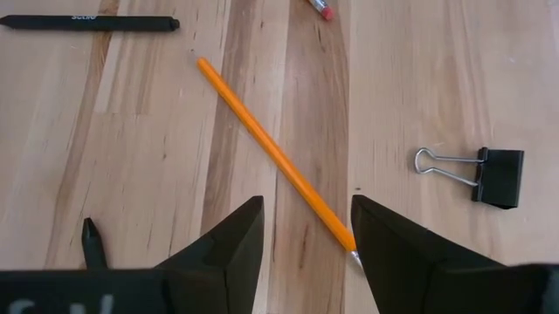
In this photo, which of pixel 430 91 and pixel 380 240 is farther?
pixel 430 91

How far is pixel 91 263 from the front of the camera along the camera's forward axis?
6.44 inches

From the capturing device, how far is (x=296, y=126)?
18.2 centimetres

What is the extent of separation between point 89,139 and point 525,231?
10.78 inches

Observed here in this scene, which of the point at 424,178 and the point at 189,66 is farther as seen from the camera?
the point at 189,66

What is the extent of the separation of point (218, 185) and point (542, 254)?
18.8cm

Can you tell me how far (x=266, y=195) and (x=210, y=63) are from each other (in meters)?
0.101

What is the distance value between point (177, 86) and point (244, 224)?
0.483ft

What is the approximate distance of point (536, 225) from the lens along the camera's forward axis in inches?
6.24

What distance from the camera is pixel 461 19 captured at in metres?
0.193

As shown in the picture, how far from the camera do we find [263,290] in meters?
0.159

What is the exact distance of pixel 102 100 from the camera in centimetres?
19.5

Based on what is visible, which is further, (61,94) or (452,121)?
(61,94)

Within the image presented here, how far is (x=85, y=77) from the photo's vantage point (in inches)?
7.91

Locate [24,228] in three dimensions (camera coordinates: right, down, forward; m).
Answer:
(-0.163, 0.045, 0.177)

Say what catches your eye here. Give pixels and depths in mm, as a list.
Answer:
- orange pencil [278, 159]: 173 mm

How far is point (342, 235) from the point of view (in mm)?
161

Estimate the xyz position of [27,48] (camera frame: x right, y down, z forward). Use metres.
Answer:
(-0.192, -0.081, 0.210)
